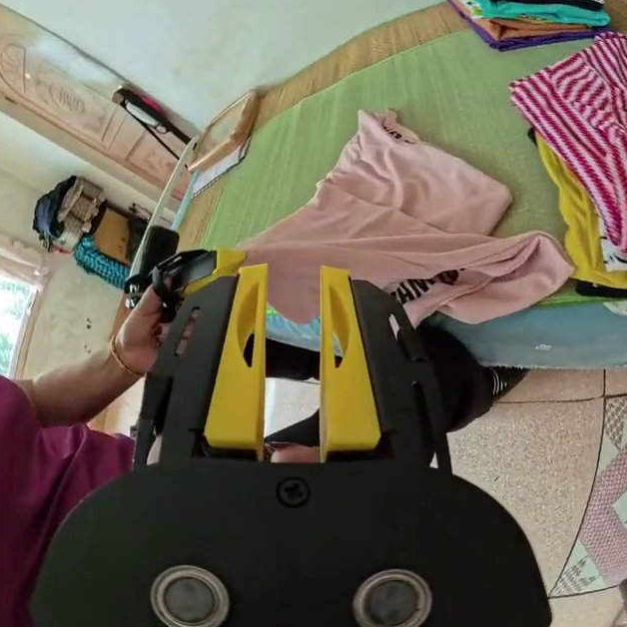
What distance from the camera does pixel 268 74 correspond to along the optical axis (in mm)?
806

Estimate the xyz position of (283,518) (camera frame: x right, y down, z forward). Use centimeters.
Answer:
(-0.5, 3.9, 4.5)

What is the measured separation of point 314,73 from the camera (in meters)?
0.71

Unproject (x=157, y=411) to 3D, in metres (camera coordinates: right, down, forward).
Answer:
(-0.040, 0.027, 0.064)

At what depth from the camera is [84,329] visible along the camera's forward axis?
2168mm

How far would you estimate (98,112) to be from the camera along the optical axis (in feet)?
3.25

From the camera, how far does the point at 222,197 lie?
0.81 m

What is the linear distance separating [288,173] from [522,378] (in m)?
0.80

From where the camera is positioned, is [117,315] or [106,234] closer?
[106,234]

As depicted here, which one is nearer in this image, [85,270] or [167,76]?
[167,76]

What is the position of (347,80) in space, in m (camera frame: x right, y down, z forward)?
(0.107, -0.630, 0.591)

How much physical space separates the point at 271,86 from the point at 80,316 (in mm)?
2636

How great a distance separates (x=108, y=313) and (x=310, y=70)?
2.79m

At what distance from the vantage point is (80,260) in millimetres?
1946

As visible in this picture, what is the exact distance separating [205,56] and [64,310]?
8.280 ft

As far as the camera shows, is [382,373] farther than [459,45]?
No

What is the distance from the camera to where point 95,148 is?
1310 millimetres

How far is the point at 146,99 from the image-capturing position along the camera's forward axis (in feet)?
3.00

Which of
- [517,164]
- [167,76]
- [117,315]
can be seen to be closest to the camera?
[517,164]

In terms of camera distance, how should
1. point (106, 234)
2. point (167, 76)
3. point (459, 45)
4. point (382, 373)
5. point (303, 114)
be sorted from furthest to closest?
point (106, 234) → point (167, 76) → point (303, 114) → point (459, 45) → point (382, 373)

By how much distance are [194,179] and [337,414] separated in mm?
1228

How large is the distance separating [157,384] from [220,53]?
1.22 metres

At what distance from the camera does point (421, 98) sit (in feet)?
1.41
